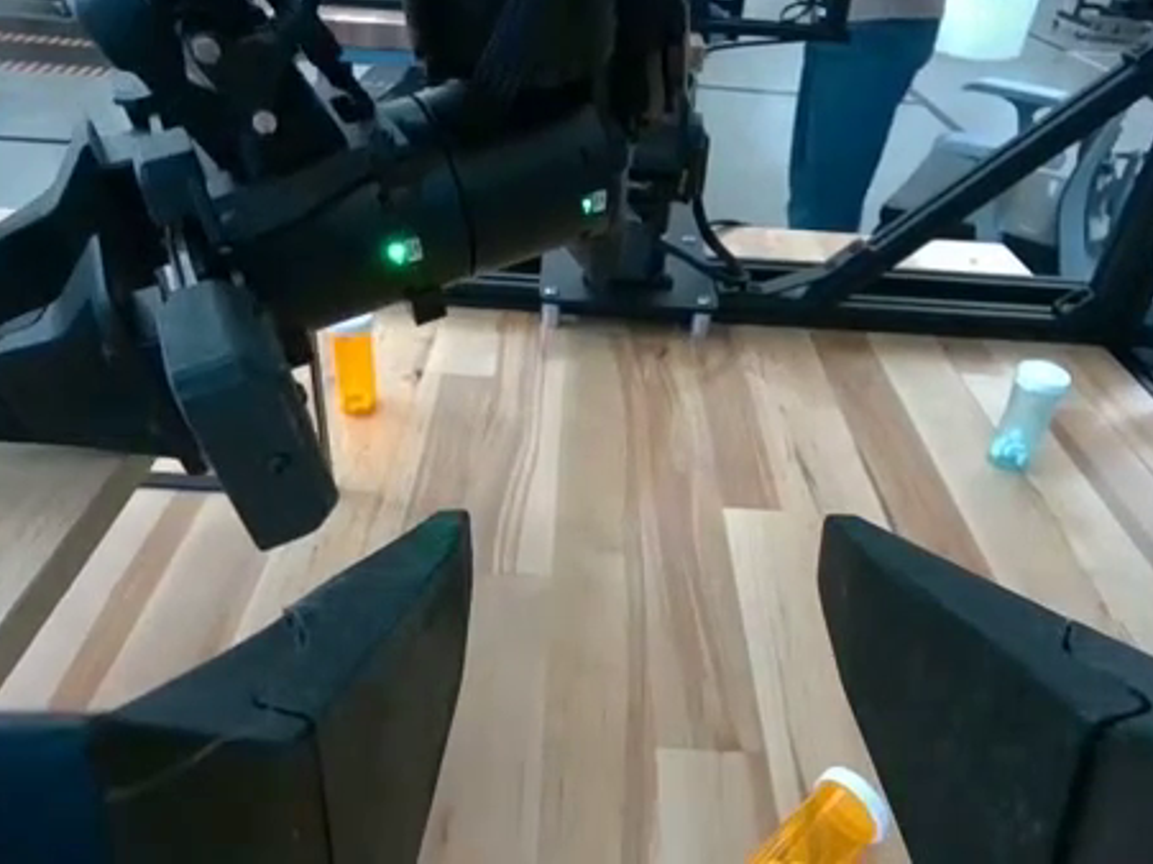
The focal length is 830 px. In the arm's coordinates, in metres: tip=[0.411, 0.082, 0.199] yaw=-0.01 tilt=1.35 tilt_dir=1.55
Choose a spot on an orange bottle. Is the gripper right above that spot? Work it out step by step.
Orange bottle: pixel (839, 824)
Where the gripper would land: below the image
Gap right in the image ≈ 0.087 m
Gap up in the image ≈ 0.081 m
Image right, in the arm's axes = (cos(yaw), sin(yaw)) = (cos(-0.01), sin(-0.01)) = (1.000, -0.010)
Image up, in the arm's axes = (-sin(yaw), cos(yaw)) = (0.010, 1.000)
Move = gap right × image right + gap up × image up = 0.087 × (1.000, -0.010) + 0.081 × (0.010, 1.000) = (0.088, 0.080) m
Goal = tip + move = (0.411, 0.082) + (0.088, 0.080) = (0.499, 0.162) m
Length of the move = √(0.088² + 0.080²) = 0.119 m
Lined up (within 0.02 m)? 0.119 ≥ 0.02, so no
